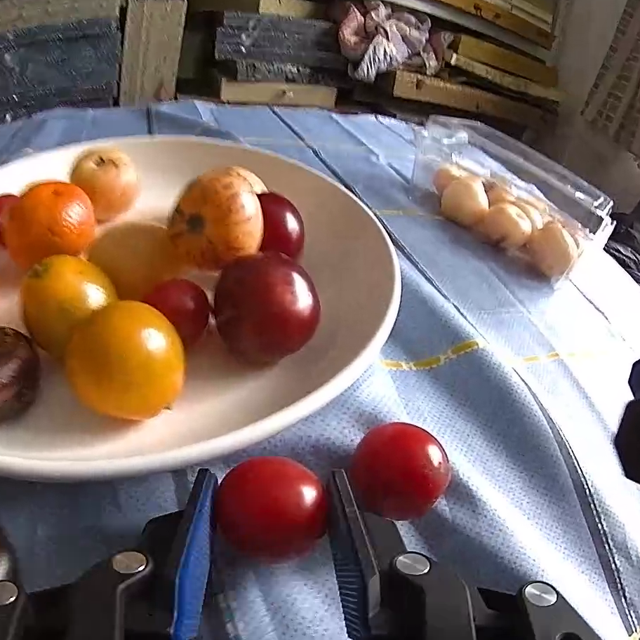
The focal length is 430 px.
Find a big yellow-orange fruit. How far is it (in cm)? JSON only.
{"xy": [123, 358], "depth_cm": 12.3}
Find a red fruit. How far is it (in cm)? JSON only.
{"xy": [401, 469], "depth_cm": 12.1}
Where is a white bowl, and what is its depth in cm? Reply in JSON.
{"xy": [229, 405], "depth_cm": 15.4}
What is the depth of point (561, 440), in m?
0.176
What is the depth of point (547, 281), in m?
0.284
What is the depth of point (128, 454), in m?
0.132
